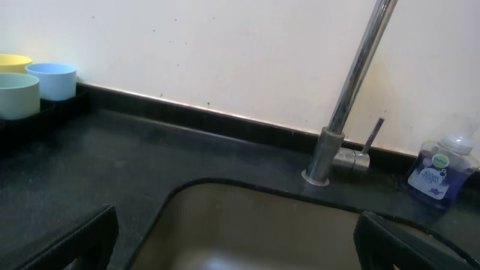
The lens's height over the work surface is 23.8 cm.
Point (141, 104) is 3.2 cm above the work surface.
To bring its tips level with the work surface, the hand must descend 16.6 cm.
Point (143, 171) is 0.0 cm above the work surface.
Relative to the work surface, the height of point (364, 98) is 13.4 cm.
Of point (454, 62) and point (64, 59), point (454, 62) is higher.
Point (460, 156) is 9.4 cm above the work surface.
